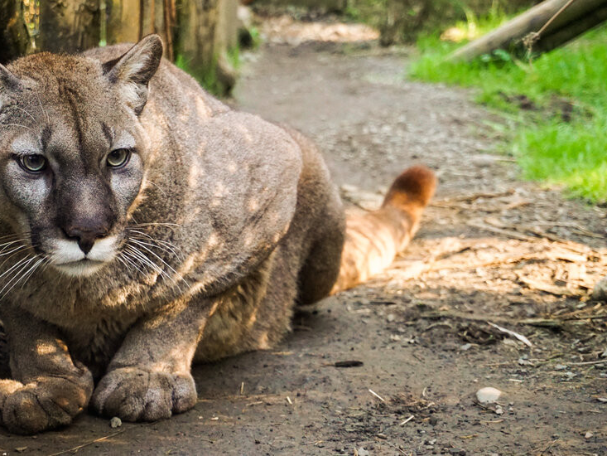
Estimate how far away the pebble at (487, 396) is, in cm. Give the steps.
Opposite edges: (476, 397), (502, 392)
Physical size ≈ 10.5 cm
Apparent size = √((502 − 476)² + (397 − 392)²) = 26 px
Focal length ≈ 870 px
Distance = focal length × physical size ÷ apparent size = 870 × 10.5 ÷ 26 = 351.3 cm
